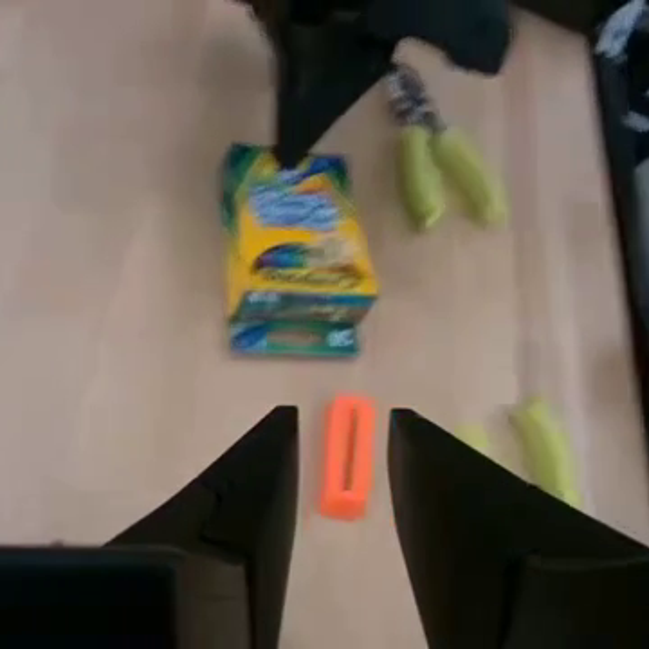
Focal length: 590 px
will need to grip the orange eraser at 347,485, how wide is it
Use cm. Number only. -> 2.3
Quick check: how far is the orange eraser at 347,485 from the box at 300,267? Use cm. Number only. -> 10.7
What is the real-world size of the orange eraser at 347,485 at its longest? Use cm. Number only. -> 5.9
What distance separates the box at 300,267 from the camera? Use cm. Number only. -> 28.4
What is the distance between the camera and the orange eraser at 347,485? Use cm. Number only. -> 27.9
